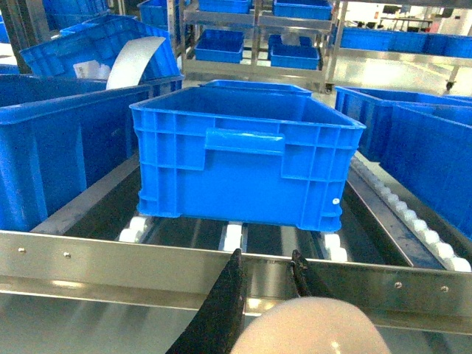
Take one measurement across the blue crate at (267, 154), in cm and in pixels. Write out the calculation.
Actual span: about 28.3 cm
Opposite edges: (139, 143), (350, 162)
Span in pixels = sqrt((350 - 139)^2 + (162 - 143)^2) = 212 px
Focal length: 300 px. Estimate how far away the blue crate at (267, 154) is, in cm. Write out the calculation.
Depth = focal length * actual span / span in pixels = 300 * 28.3 / 212 = 40.0 cm
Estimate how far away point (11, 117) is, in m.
0.320
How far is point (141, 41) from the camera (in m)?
0.722
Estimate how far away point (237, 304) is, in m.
0.076
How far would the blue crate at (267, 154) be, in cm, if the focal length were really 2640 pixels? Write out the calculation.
Depth = focal length * actual span / span in pixels = 2640 * 28.3 / 212 = 352.4 cm
